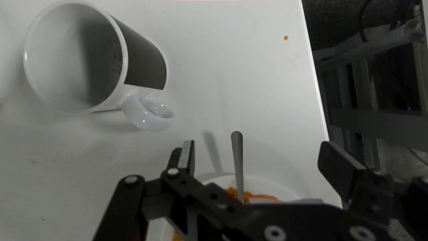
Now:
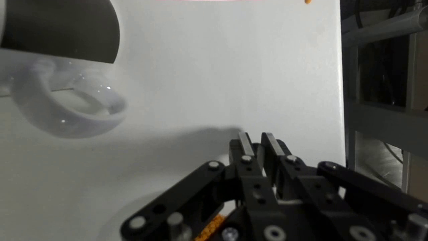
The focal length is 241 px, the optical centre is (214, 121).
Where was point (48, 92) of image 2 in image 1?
[140, 105]
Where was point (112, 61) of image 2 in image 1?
[162, 88]
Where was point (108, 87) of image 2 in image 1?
[161, 105]
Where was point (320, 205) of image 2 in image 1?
on the gripper
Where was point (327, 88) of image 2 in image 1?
[308, 94]
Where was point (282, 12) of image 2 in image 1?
[270, 47]
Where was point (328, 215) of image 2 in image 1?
on the gripper
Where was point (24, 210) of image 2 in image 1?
[106, 194]
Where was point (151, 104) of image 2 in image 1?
[188, 114]
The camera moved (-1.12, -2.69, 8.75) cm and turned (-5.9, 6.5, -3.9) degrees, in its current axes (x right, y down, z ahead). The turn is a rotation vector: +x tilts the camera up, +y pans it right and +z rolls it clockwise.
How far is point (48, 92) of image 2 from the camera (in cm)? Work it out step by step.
Same point in image 1: (140, 105)
Lens distortion: small
With the camera's turn undone = (140, 105) rotated by (5.9, -6.5, 3.9) degrees = (110, 72)
Shift in x = 110 - 48 = 62 px
Pixels from centre = 110 - 214 = -104 px
Depth = (focal length × move right - pixels from centre × move ahead) / shift = (241 × (-1.12) - (-104) × 8.75) / 62 = (-269.92 - (-910)) / 62 = 640.08 / 62 = 10.3 cm
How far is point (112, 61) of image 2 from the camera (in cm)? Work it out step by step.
Same point in image 1: (162, 88)
Lens distortion: small
With the camera's turn undone = (162, 88) rotated by (5.9, -6.5, 3.9) degrees = (135, 56)
Shift in x = 135 - 112 = 23 px
Pixels from centre = 135 - 214 = -79 px
Depth = (focal length × move right - pixels from centre × move ahead) / shift = (241 × (-1.12) - (-79) × 8.75) / 23 = (-269.92 - (-691.25)) / 23 = 421.33 / 23 = 18.3 cm
